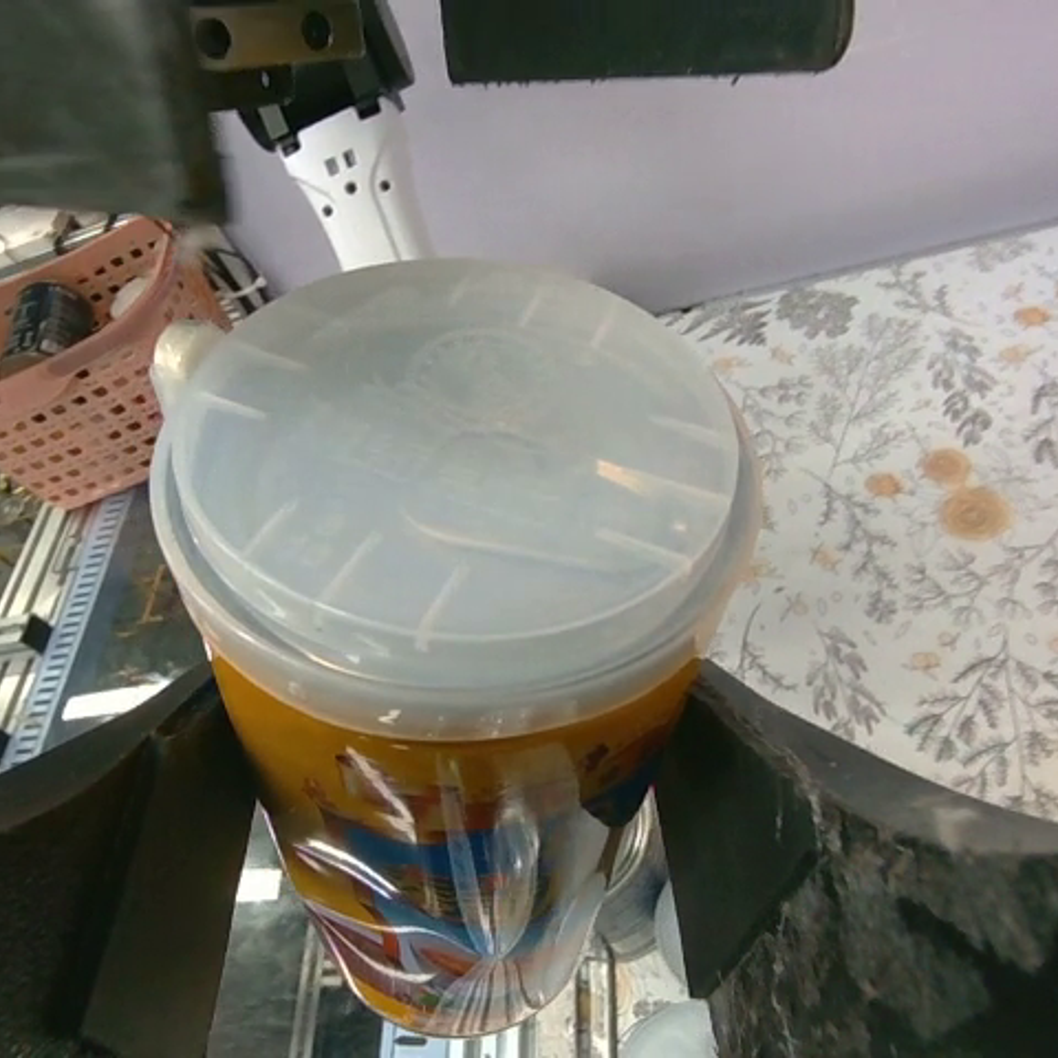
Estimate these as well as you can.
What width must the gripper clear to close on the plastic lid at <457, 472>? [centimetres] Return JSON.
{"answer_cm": 5.7}

